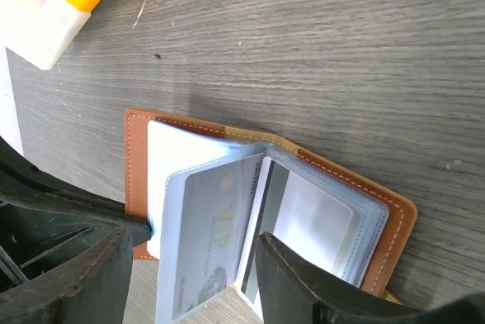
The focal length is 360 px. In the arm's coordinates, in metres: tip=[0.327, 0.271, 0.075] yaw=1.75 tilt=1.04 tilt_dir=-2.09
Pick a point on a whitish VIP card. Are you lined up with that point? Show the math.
Whitish VIP card: pixel (219, 190)
Going straight down, the gripper lands at: (272, 212)
Offset right in the image ≈ -0.011 m
Offset up in the image ≈ 0.013 m
Image right, in the arm's axes = (cos(yaw), sin(yaw)) = (cos(1.75), sin(1.75)) = (-0.178, 0.984)
Image up, in the arm's axes = (-sin(yaw), cos(yaw)) = (-0.984, -0.178)
Move = offset right · image right + offset up · image up = -0.011 · (-0.178, 0.984) + 0.013 · (-0.984, -0.178) = (-0.011, -0.013) m
New position = tip + move = (0.327, 0.271) + (-0.011, -0.013) = (0.316, 0.258) m
Distance to move = √((-0.011)² + (-0.013)²) = 0.017 m
Lined up (within 0.02 m)? 0.017 < 0.02, so yes
